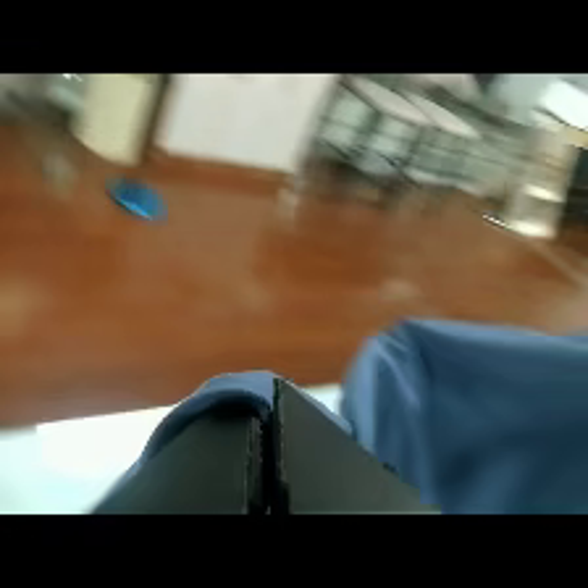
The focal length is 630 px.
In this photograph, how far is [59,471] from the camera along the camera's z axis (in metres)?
0.757

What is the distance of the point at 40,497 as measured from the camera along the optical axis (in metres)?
0.722

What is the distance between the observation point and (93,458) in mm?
789

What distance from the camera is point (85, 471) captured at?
77.2 centimetres

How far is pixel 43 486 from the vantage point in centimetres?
73.3

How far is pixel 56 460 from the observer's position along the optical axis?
0.765 metres

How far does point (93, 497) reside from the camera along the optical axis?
75.0cm

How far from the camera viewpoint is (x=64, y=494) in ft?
2.418

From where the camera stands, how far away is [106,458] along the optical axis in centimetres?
79.8
